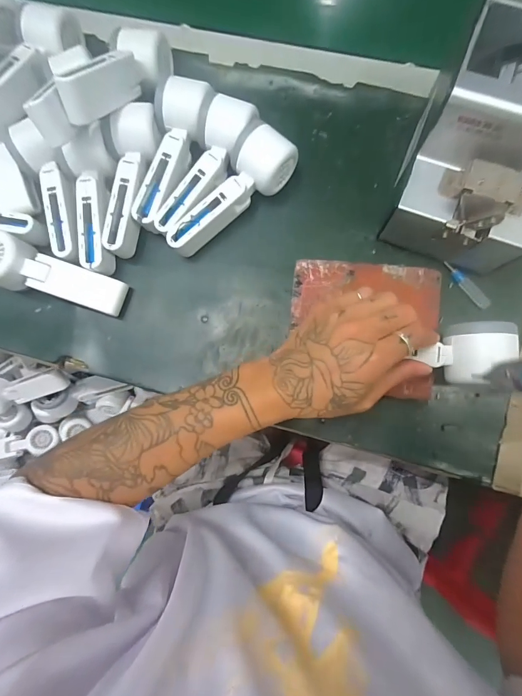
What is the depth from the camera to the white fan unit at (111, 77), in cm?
37.5
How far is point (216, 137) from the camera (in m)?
0.38
